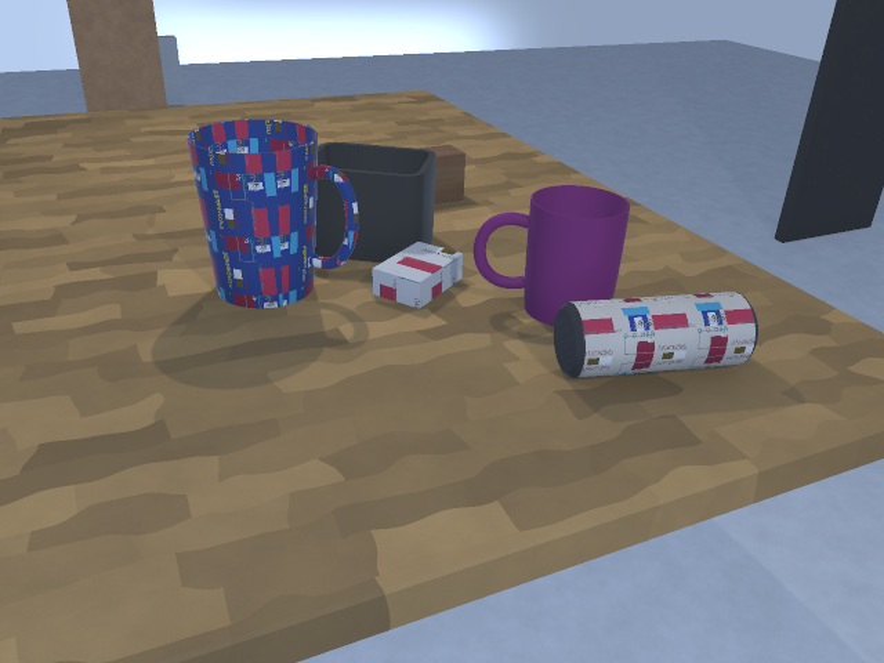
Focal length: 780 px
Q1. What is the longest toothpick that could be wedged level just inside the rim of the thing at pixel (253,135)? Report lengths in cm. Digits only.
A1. 9.4

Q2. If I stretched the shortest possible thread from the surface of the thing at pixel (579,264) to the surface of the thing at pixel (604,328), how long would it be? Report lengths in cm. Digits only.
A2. 3.2

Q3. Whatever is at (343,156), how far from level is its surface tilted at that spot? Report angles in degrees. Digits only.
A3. 90

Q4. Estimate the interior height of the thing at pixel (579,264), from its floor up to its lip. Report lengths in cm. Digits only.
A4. 9.0

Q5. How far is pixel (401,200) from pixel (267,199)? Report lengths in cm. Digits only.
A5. 13.8

